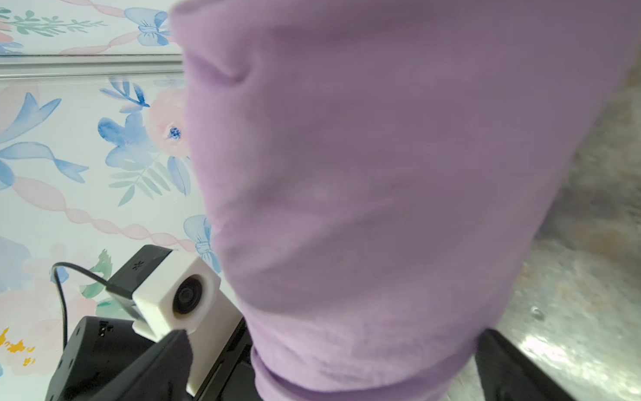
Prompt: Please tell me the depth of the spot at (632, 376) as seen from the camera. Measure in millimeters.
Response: 90mm.

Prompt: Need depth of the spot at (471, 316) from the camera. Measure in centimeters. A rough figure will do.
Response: 9cm.

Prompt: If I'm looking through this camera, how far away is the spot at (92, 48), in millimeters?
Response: 549mm.

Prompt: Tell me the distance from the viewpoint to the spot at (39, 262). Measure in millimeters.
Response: 571mm.

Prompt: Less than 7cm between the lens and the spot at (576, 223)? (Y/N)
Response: N.

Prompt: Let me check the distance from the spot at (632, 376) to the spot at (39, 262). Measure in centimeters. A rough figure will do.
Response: 78cm.

